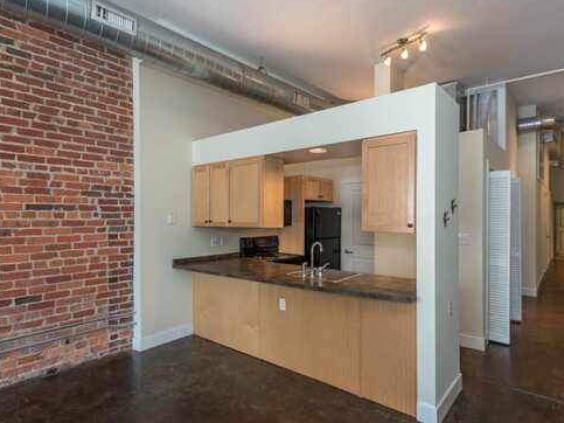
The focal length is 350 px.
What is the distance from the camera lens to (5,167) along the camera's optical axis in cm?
313

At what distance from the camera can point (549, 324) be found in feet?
14.6

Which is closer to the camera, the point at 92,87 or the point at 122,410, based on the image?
the point at 122,410

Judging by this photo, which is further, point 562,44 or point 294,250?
point 294,250

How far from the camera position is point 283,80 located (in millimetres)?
4840

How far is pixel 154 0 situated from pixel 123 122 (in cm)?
125

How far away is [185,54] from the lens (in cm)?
344

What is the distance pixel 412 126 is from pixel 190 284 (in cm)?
317

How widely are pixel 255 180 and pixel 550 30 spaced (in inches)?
134

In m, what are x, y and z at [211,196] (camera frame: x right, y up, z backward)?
(-0.80, 0.17, -4.18)

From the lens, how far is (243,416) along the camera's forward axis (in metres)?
2.63

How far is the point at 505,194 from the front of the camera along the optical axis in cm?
387

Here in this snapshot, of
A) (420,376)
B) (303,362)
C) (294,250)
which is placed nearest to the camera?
(420,376)

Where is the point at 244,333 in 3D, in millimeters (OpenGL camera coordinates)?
(-381, -1288, -3773)

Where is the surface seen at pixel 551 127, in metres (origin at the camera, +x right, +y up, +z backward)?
(4.72, 1.46, -5.76)

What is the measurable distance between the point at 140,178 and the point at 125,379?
196 cm

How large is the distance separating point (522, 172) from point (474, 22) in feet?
13.7

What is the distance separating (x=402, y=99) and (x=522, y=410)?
249 cm

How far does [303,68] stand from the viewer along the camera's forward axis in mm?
4524

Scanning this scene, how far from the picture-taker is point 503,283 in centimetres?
388

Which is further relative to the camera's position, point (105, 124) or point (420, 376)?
point (105, 124)

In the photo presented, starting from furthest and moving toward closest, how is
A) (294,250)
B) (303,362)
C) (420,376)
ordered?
1. (294,250)
2. (303,362)
3. (420,376)

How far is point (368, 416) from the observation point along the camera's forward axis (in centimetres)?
253
